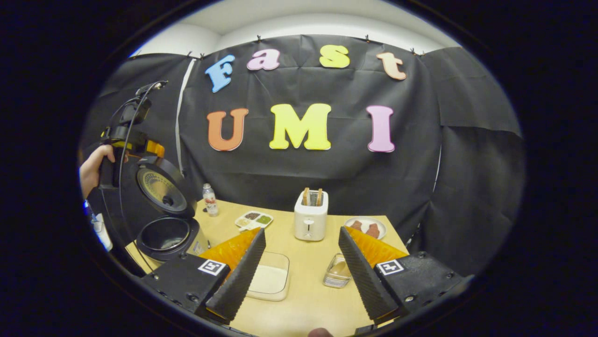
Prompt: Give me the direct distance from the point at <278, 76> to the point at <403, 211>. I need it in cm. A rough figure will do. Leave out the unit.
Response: 129

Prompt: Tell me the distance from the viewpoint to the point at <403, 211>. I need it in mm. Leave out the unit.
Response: 799

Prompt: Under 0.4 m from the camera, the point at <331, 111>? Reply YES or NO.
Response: NO

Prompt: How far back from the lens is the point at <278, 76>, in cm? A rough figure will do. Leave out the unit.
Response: 78

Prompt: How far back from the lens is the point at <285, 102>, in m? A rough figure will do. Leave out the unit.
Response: 0.82

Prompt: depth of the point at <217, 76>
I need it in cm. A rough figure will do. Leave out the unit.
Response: 77

